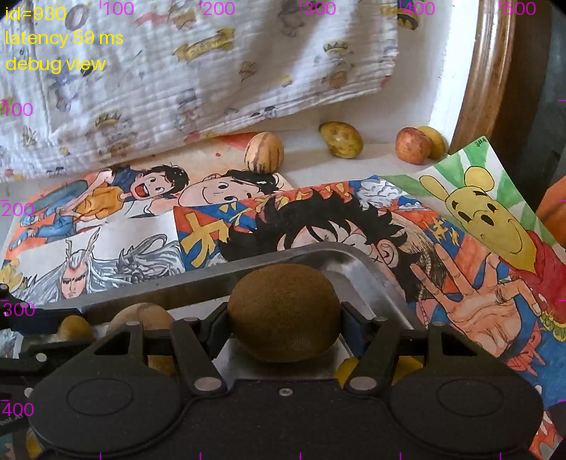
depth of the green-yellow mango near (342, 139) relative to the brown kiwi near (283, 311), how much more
243 mm.
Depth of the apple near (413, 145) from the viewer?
373 mm.
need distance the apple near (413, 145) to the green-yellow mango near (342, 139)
126 mm.
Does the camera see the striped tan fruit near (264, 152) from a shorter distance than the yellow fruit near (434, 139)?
Yes.
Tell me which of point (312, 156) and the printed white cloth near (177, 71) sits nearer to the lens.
The printed white cloth near (177, 71).
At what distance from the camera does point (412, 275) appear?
220 mm.
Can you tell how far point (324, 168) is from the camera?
357 mm.
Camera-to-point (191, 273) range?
191 mm.
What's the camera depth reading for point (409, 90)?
389 mm.
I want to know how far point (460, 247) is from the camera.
226 mm.
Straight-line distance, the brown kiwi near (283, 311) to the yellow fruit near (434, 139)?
449 mm.
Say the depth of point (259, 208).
273 mm.
